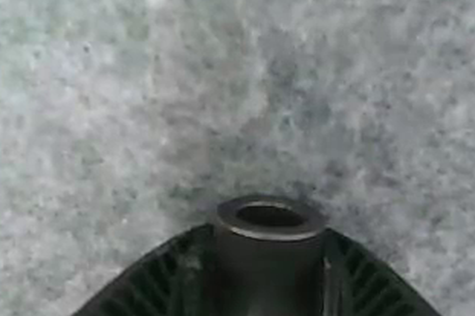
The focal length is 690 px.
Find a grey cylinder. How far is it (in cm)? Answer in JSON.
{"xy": [266, 234], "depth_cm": 10.6}
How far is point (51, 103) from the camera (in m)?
0.118
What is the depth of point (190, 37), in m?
0.113
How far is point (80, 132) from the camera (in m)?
0.119
